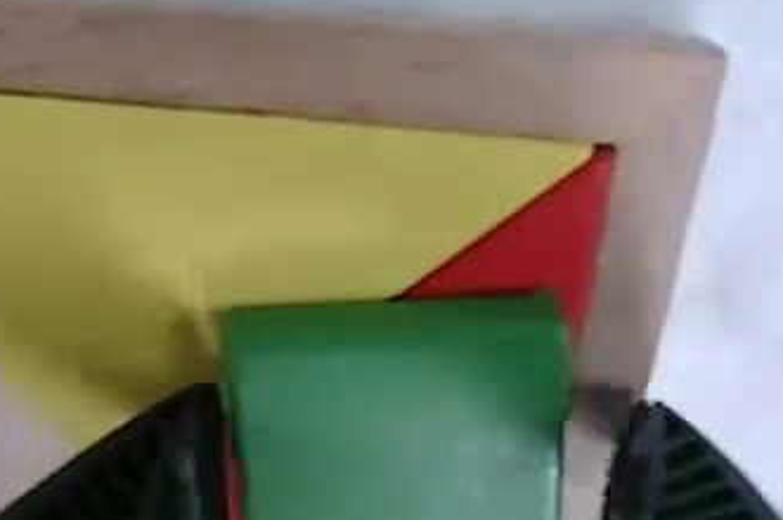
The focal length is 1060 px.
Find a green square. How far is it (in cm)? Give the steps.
Pixel: (398, 424)
Edge pixels: (243, 457), (559, 442)
Span in the image = √((559 − 243)² + (457 − 442)²) = 316 px
Real span ≈ 3.6 cm
Depth = focal length × real span ÷ span in the image = 1060 × 3.6 ÷ 316 = 12.1 cm
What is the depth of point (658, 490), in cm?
10.5
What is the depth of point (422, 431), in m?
0.12
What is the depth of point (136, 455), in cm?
11.3
